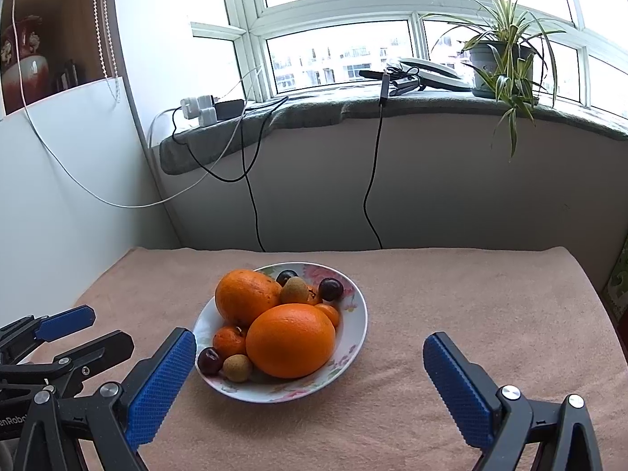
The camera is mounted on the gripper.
Prompt: From this view, does the large orange at 292,339 appear narrower than 10 centimeters?
Response: Yes.

Prompt: Tell me whether the darker fruit at 329,289 needs to go down or up in the image to reach the fruit bowl at 262,388.
Response: Down.

Prompt: Hey, how would you shift the fruit bowl at 262,388 so it ends up where the large orange at 292,339 is? Use the camera's left/right, up/down and forward/back.
Response: Right: 2.6 centimeters, up: 4.8 centimeters, back: 0.7 centimeters.

